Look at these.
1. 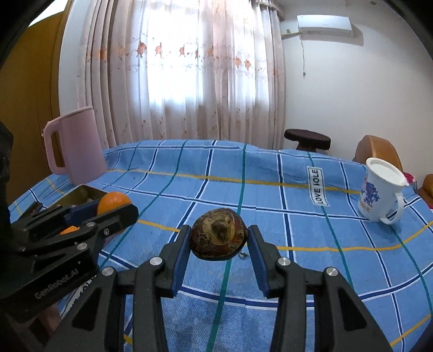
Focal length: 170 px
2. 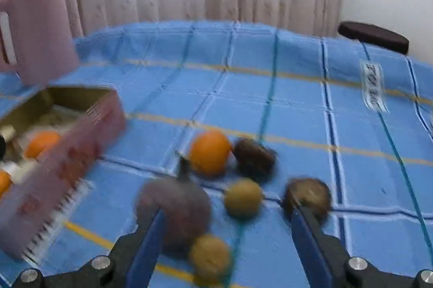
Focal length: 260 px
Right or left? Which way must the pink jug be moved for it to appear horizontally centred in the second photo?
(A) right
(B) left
A

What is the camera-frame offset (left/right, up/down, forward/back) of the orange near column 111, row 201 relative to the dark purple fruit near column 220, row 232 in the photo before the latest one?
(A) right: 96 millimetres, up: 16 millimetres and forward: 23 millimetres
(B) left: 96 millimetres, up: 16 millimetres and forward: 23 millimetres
B

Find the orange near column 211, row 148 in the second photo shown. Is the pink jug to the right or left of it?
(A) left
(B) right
A

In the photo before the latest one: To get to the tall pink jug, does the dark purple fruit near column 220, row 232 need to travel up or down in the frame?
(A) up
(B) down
A

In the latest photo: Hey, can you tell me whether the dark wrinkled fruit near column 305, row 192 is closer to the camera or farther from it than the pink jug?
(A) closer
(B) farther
A

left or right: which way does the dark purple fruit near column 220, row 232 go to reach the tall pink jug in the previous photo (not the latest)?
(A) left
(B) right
A

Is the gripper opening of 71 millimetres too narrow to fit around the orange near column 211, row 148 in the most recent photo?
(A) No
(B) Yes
A

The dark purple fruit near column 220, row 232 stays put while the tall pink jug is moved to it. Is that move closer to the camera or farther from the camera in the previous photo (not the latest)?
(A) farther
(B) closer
B

